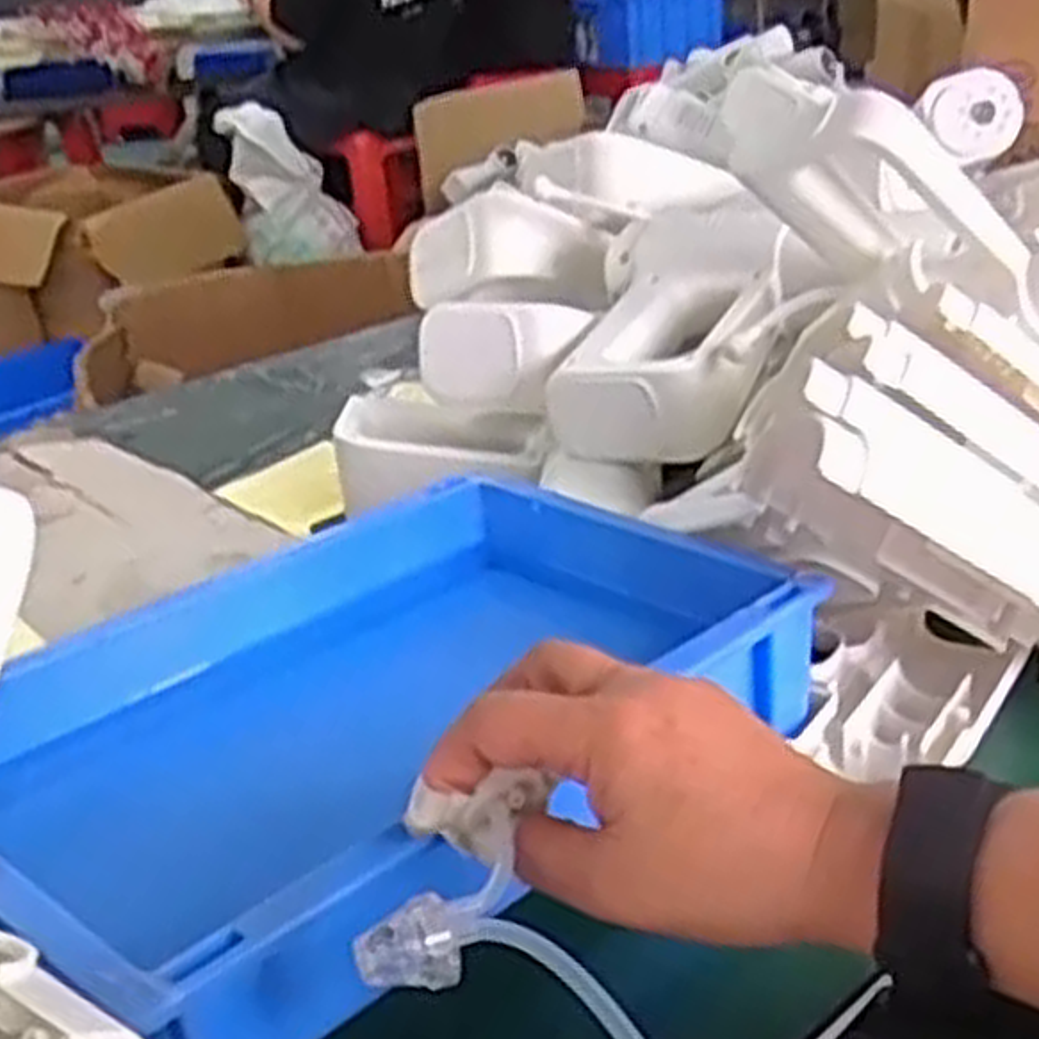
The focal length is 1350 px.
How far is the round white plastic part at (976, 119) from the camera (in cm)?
86.5
